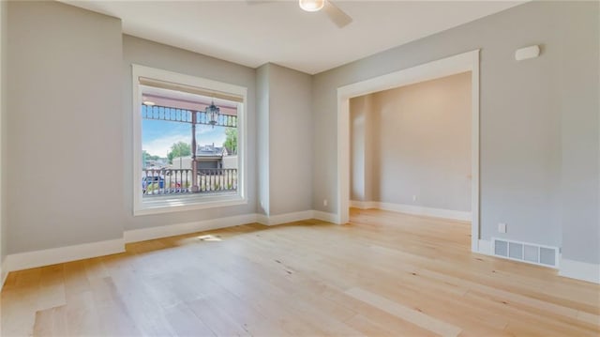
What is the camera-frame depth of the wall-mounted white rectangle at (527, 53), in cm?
296.1
